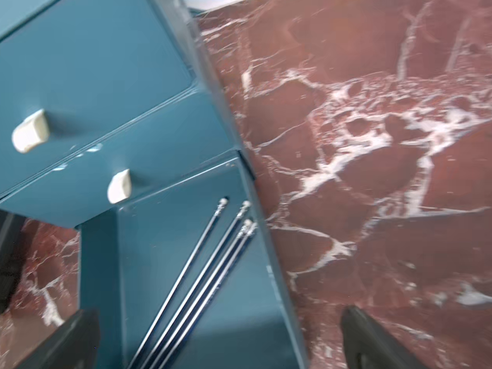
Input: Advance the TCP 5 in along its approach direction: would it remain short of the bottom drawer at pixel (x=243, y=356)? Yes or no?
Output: No.
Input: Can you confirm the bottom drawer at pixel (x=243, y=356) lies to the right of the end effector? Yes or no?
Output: Yes.
